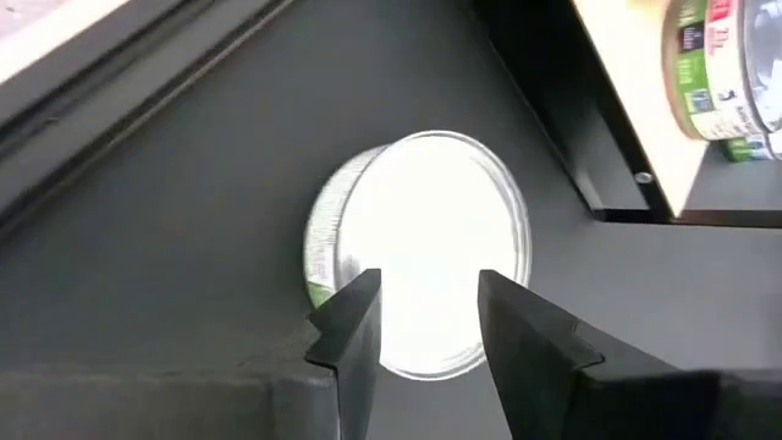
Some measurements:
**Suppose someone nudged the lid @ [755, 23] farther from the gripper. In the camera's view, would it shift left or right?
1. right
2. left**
1

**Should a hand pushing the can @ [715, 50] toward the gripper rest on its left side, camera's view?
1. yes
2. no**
2

